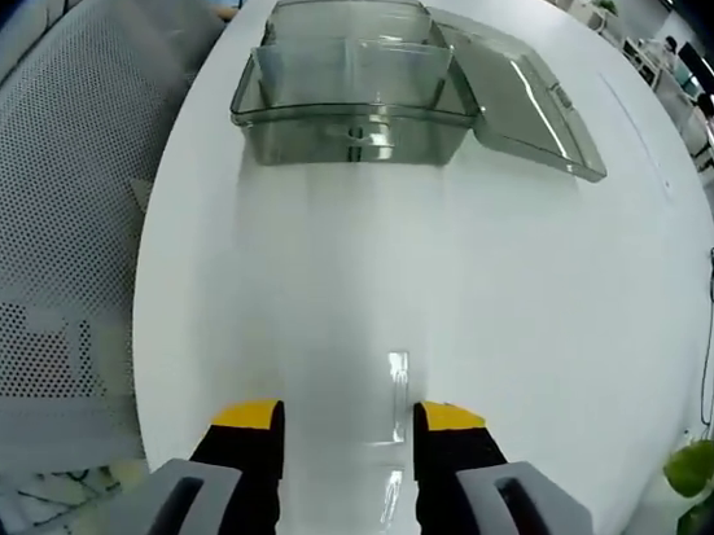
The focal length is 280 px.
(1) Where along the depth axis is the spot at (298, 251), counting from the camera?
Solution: Maybe 133mm.
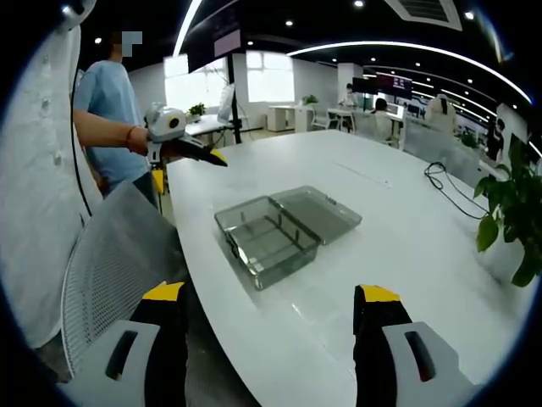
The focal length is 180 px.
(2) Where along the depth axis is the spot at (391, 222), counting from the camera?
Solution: Maybe 340mm.
